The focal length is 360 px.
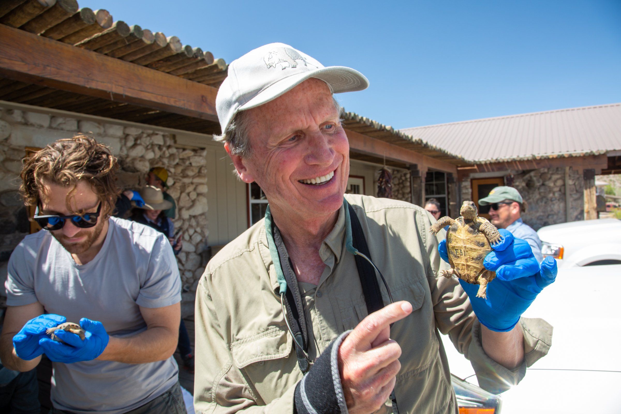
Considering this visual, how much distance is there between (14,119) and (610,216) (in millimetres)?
40917

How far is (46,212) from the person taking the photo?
1.89m

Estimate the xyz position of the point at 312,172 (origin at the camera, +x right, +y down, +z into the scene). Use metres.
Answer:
(0.01, -0.12, 1.30)

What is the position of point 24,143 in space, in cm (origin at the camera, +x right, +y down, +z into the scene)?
(-326, -72, 416)

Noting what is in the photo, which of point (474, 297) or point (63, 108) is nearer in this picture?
point (474, 297)

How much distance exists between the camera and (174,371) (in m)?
2.17

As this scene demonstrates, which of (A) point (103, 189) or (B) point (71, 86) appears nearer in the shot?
(A) point (103, 189)

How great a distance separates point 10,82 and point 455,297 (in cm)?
431

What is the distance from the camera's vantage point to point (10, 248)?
3994mm

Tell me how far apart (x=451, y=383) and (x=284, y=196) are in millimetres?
966

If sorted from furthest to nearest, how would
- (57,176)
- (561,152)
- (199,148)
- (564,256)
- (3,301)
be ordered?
(561,152) > (199,148) > (564,256) > (3,301) > (57,176)

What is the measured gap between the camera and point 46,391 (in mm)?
3902

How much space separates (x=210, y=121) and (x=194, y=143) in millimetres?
942

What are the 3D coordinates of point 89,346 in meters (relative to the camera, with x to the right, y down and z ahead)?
(-0.96, 0.61, 1.59)

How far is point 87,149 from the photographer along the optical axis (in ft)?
6.43

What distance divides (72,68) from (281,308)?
2.76m

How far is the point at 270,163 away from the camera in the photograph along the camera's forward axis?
1.34m

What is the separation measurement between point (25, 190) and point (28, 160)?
17cm

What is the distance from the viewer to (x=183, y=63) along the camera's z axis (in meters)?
3.35

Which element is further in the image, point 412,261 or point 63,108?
point 63,108

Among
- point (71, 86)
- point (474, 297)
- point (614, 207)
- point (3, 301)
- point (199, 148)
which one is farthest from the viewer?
point (614, 207)

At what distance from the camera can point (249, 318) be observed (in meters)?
1.33

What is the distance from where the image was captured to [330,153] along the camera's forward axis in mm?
1304
